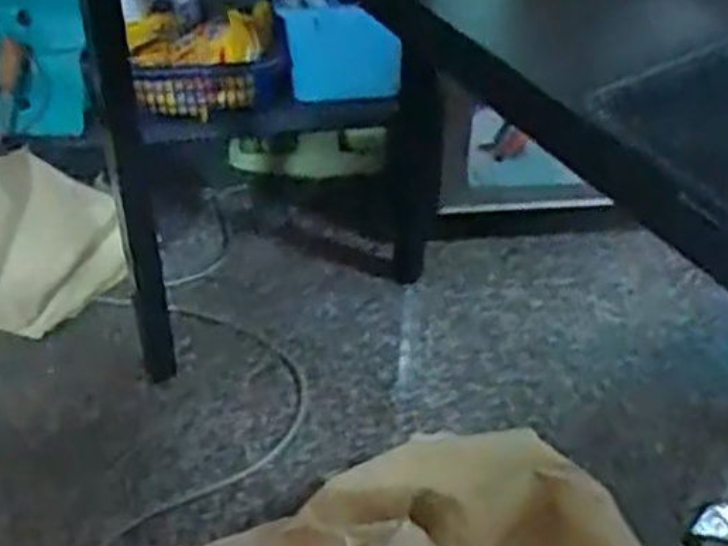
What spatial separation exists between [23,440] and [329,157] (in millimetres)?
592

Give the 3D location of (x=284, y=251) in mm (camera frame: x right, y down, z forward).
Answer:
(-109, -29, 1337)

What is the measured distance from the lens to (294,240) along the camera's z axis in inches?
53.31

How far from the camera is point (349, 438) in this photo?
110.9cm

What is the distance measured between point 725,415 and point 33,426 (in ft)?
2.576

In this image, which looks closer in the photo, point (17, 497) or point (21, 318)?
point (17, 497)

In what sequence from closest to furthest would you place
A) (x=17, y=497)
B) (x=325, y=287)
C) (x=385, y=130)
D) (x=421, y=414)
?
1. (x=17, y=497)
2. (x=421, y=414)
3. (x=325, y=287)
4. (x=385, y=130)

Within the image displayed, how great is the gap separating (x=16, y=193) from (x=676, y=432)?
802 mm

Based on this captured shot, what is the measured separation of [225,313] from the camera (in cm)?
125.0

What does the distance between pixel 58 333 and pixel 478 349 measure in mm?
523

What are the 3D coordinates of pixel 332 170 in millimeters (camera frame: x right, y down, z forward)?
(-47, -154, 1460)

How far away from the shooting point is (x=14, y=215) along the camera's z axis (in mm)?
1136

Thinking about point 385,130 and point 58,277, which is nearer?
point 58,277

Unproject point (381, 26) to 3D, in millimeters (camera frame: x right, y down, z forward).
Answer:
(23, -319, 1255)

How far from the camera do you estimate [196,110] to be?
4.303ft

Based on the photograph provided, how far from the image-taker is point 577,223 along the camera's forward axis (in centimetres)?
130.7

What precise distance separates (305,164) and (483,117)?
0.331 m

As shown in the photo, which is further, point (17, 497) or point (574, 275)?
point (574, 275)

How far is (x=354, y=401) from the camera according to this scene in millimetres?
1153

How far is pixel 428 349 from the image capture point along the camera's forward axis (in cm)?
122.6

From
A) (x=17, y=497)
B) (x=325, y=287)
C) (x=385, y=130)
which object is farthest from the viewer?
(x=385, y=130)

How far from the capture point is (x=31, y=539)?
1.006 metres

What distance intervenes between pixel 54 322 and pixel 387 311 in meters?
0.416
